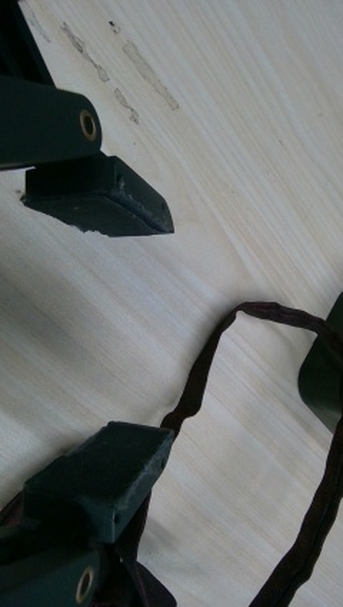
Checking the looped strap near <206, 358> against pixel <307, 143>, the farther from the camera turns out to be pixel <307, 143>.
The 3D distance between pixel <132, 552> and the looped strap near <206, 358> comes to eighty-eight millimetres.
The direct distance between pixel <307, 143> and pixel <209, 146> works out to eighty-six millimetres.
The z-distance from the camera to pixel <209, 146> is one hundred seventy-six millimetres.
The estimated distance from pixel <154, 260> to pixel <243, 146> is ninety-six millimetres.
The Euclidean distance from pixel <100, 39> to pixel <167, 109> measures forty-three millimetres.
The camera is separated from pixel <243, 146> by one hundred eighty-eight millimetres.
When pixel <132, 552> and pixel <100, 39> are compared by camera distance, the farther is pixel <100, 39>.
